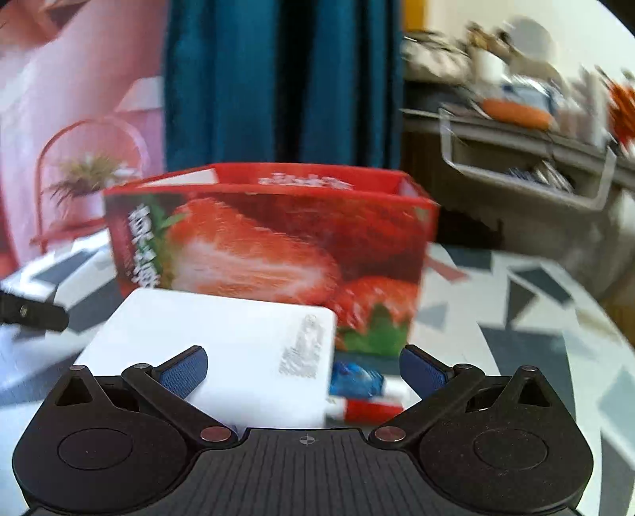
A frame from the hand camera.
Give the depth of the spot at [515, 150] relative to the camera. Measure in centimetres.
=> 47.6 cm
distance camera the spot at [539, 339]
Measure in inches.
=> 9.4 in
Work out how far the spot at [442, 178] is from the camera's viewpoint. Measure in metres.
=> 0.945 m
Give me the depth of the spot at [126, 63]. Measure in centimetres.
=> 65.6 cm
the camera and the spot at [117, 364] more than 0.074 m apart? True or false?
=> True
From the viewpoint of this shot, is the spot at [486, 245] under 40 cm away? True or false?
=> False
